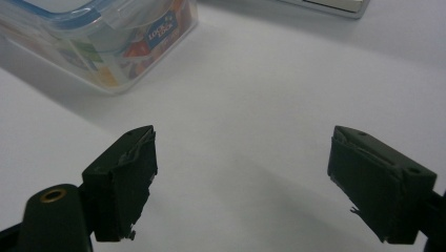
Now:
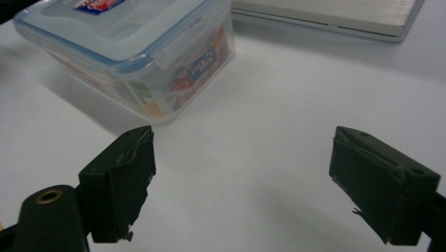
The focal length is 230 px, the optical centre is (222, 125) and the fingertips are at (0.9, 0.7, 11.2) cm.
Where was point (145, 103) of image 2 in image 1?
[96, 69]
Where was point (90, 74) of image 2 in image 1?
[23, 29]
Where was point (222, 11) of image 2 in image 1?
out of view
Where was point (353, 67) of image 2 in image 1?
[315, 41]
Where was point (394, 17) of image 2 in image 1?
out of view
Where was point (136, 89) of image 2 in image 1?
[83, 52]
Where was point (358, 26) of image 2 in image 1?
[320, 0]
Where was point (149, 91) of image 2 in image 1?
[100, 55]
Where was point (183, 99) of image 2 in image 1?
[140, 67]
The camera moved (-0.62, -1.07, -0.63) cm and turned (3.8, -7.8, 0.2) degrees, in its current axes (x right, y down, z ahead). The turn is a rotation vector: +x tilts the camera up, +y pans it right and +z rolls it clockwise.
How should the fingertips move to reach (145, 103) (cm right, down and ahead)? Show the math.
Same point in image 1: (96, 69)
Lens distortion: small
Corrected for the turn = (96, 69) rotated by (-3.8, 7.8, -0.2) degrees = (135, 88)
Parallax in y = 88 - 103 = -15 px
Pixels from centre = 88 - 125 = -37 px
Depth = (focal length * move down - pixels from centre * move ahead) / parallax = (230 * (-1.07) - (-37) * (-0.63)) / (-15) = (-246.1 - 23.31) / (-15) = -269.41 / (-15) = 18.0 cm
Right of the camera = (x - centre x) * depth / focal length = (145 - 222) * 18.0 / 230 = -6.0 cm
Down from the camera = (y - centre y) * depth / focal length = (103 - 125) * 18.0 / 230 = -1.7 cm
Offset = (right, down, depth) - fingertips = (-6.0, -1.7, 18.0) - (0.9, 0.7, 11.2) = (-6.9, -2.4, 6.8) cm
Would closing now pinch that exact spot? no
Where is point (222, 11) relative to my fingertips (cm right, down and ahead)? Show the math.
Same point in image 1: out of view, so can't triangulate
Estimated depth ≈ 17.9 cm
Right of the camera = (x - centre x) * depth / focal length = (222 - 222) * 17.9 / 230 = 0.0 cm
Down from the camera = (y - centre y) * depth / focal length = (11 - 125) * 17.9 / 230 = -8.9 cm
Offset = (right, down, depth) - fingertips = (0.0, -8.9, 17.9) - (0.9, 0.7, 11.2) = (-0.9, -9.6, 6.7) cm
Would closing now pinch that exact spot? no
